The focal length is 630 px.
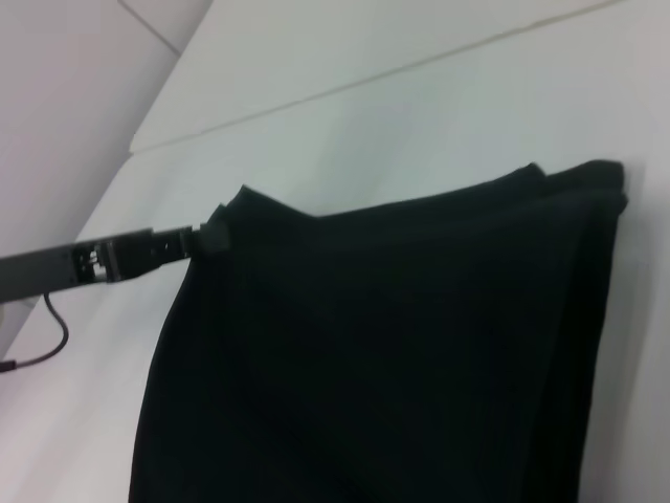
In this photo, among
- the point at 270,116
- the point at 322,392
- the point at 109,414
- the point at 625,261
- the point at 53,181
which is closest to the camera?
the point at 625,261

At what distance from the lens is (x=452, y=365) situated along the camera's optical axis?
288mm

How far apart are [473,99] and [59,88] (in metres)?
0.626

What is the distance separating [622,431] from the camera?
0.230 metres

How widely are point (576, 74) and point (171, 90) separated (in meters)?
0.621

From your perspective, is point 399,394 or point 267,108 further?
point 267,108

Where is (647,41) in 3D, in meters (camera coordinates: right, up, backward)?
(0.154, 0.107, -0.323)

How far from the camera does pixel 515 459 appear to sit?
0.799 ft

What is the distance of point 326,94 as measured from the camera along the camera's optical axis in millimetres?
533

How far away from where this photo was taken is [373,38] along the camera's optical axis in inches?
20.89

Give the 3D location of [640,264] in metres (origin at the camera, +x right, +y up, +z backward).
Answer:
(0.121, -0.005, -0.260)

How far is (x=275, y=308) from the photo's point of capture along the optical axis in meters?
0.388

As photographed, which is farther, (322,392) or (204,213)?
(204,213)

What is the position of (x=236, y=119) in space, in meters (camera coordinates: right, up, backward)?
(-0.106, 0.134, -0.639)

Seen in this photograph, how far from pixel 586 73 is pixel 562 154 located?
53 mm

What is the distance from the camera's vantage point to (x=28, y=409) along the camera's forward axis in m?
0.604

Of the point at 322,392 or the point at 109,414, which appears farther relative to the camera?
the point at 109,414

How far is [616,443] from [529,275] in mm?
81

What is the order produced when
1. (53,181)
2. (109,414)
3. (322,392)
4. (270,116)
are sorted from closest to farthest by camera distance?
1. (322,392)
2. (109,414)
3. (270,116)
4. (53,181)

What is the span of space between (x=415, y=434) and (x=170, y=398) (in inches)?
7.25

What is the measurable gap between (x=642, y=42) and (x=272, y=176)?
0.945 ft

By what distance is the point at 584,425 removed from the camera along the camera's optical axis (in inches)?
9.36

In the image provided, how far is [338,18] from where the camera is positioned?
601 mm
